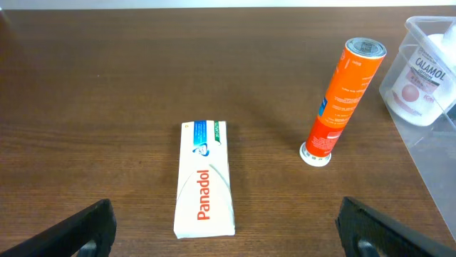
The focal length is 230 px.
Query: If a scanner read this picture from top to bottom, which of the white cap seen at (317, 161) or the white bottle seen at (420, 96) would get scanned last?
Result: The white cap.
Query: In an unaltered print of this photo, which half, left or right, should you tell a friend to check for the white bottle seen at (420, 96)?
Result: Right.
Query: If the white cap seen at (317, 161) and the white bottle seen at (420, 96) were swept leftward together in the camera's view, which of the white cap seen at (317, 161) or the white bottle seen at (420, 96) would be at the back, liable to be bumped from behind?
Result: The white bottle.
